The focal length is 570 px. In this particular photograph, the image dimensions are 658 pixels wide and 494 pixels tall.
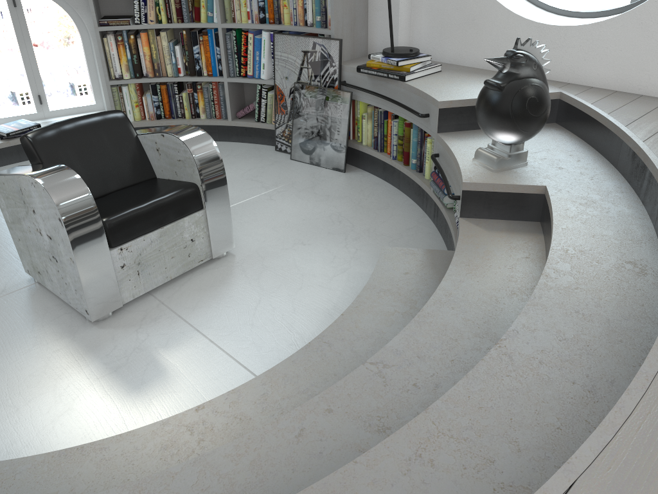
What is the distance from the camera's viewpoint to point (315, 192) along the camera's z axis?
3.68 m

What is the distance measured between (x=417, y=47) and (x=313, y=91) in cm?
77

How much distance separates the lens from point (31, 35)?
26.3m

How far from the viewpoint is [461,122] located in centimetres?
305

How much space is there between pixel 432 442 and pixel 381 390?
0.39m

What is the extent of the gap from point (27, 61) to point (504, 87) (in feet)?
12.4

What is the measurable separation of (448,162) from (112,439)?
6.51ft

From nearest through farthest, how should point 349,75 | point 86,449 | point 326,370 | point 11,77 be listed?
point 86,449, point 326,370, point 349,75, point 11,77

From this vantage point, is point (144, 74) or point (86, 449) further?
point (144, 74)

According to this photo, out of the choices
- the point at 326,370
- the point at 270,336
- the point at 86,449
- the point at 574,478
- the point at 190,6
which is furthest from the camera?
the point at 190,6

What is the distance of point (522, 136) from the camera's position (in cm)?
247

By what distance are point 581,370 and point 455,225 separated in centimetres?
148

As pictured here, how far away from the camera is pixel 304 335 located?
2.40m

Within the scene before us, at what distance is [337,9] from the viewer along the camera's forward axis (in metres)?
3.70

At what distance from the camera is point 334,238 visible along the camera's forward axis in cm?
313

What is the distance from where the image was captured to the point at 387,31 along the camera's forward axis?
3863 millimetres

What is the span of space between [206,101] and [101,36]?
2.91ft

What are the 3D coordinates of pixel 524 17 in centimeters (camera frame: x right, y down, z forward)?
(113, -123, 329)

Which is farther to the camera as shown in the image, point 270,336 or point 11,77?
point 11,77

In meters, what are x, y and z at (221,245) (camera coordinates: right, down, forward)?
(-0.55, 0.08, 2.92)

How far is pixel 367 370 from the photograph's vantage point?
1700 mm

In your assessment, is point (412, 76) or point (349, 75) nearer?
point (412, 76)

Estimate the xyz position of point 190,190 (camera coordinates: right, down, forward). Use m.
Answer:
(-0.66, -0.19, 2.70)
